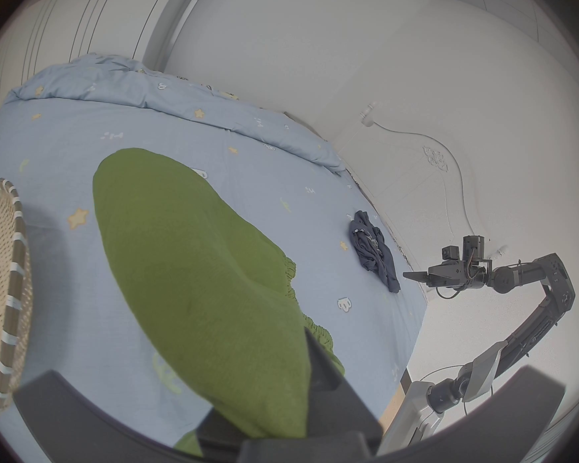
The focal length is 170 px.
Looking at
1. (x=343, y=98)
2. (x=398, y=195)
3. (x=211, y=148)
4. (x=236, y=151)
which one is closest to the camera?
(x=211, y=148)

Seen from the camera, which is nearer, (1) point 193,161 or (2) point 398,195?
(1) point 193,161

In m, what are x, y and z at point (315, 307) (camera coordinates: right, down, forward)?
(0.050, 0.142, 0.305)

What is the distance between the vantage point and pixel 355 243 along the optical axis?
0.553 metres

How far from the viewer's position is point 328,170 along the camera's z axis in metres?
0.975

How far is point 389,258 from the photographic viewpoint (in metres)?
0.642

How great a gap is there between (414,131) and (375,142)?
309mm

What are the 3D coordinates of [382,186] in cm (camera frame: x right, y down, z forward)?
(66.6, -32.3, 113.1)

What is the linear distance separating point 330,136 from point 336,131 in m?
0.080

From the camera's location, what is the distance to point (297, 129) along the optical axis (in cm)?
84.7

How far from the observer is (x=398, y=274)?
2.320ft

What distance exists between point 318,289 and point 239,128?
0.591 metres

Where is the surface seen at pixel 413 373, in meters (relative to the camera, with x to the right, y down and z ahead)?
(0.948, 1.064, 0.877)

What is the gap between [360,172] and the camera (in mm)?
1257

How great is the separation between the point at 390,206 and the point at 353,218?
565 mm

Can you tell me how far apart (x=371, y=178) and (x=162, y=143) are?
50.25 inches

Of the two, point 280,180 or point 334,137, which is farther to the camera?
point 334,137

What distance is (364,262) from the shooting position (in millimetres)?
517

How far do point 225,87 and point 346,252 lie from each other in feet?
5.177

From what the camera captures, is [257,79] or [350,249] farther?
[257,79]

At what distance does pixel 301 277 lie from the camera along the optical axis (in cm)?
33.1

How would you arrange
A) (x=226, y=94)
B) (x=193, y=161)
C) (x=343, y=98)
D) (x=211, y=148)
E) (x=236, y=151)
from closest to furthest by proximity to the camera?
1. (x=193, y=161)
2. (x=211, y=148)
3. (x=236, y=151)
4. (x=226, y=94)
5. (x=343, y=98)

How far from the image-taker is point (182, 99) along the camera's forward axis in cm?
41.0
